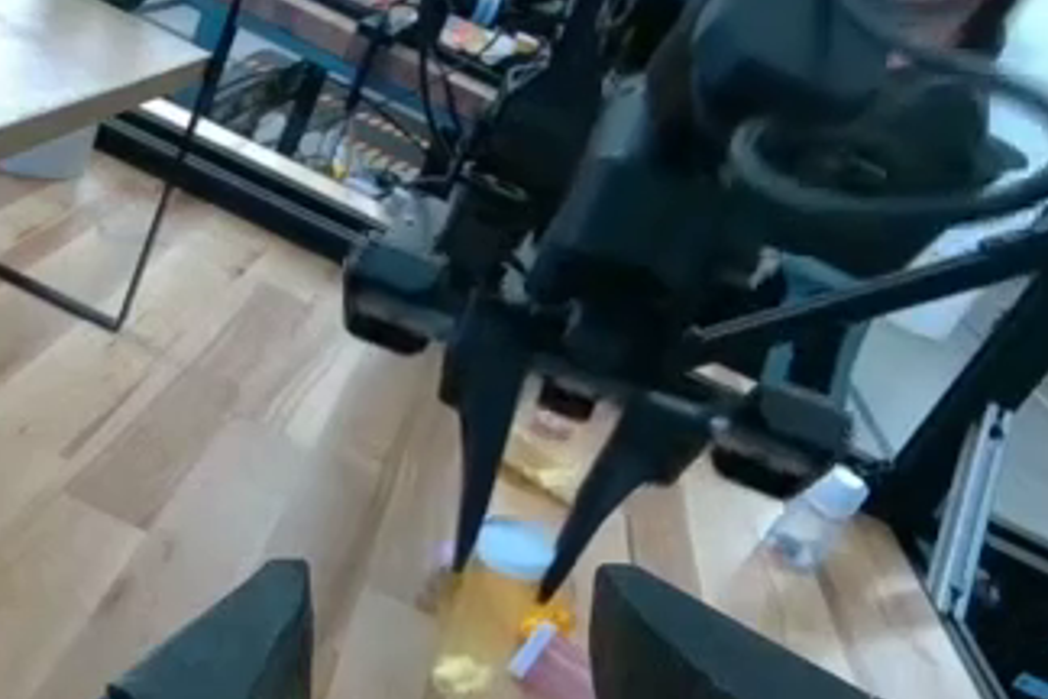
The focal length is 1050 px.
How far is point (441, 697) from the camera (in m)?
0.40
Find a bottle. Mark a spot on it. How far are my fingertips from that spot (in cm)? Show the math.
Where the fingertips would meet: pixel (472, 616), depth ≈ 11.0 cm
Bottle: pixel (803, 535), depth ≈ 63.4 cm
Forward = object depth − fingertip depth = 63.4 − 11.0 = 52.4 cm
Right of the fingertips ≈ 25.0 cm
Down from the fingertips ≈ 4.3 cm
Total distance = √(forward² + right² + down²) = √(52.4² + 25.0² + 4.3²) = 58.2 cm
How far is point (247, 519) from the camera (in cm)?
44.7
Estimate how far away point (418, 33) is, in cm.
174.9
